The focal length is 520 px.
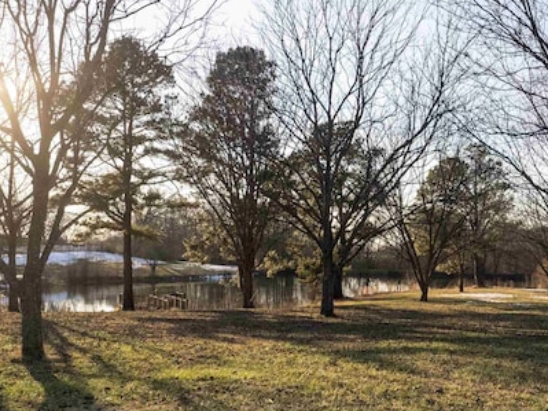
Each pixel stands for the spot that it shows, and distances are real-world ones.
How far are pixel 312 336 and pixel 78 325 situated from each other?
4.90m

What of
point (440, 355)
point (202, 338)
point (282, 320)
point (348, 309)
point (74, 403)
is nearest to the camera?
point (74, 403)

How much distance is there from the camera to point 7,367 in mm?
6461

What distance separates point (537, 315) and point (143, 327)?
1082cm

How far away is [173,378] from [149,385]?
0.37 meters

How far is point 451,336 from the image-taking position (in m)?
9.56

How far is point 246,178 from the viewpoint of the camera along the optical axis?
17.5 m

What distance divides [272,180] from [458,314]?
666 cm

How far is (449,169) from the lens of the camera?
2367 cm

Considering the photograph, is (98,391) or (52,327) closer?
(98,391)

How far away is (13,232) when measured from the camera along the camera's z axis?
12424mm

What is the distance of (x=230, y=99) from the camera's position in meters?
15.8

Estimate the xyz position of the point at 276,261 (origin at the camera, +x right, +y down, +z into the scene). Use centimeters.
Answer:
(16, 278, 2553)

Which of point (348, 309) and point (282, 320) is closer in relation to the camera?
point (282, 320)

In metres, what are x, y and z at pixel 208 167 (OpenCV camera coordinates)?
(-2.28, -1.33, 18.41)

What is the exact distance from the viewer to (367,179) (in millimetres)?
14840

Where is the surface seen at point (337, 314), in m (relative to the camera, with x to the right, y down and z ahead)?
(1.82, 3.12, 14.68)

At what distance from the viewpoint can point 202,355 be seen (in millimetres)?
7490

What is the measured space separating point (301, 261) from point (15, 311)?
12664mm

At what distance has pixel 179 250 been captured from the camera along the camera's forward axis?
50.9 metres

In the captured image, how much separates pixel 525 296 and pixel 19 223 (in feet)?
73.6

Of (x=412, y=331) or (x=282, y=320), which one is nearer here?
(x=412, y=331)

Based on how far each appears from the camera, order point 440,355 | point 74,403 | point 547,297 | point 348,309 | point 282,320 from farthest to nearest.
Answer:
1. point 547,297
2. point 348,309
3. point 282,320
4. point 440,355
5. point 74,403
